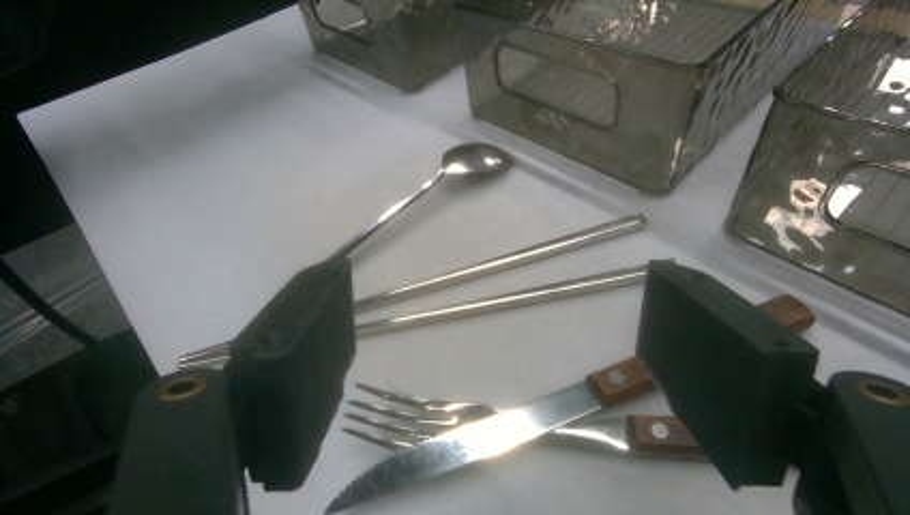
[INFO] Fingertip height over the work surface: 0.093m
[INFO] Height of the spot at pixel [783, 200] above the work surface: 0.034m
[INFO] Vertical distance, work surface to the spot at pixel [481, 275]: 0.000m
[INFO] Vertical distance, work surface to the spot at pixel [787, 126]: 0.067m
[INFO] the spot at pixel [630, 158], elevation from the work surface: 0.021m
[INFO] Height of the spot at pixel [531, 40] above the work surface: 0.069m
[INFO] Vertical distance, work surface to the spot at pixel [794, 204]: 0.034m
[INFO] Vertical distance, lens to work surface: 0.184m
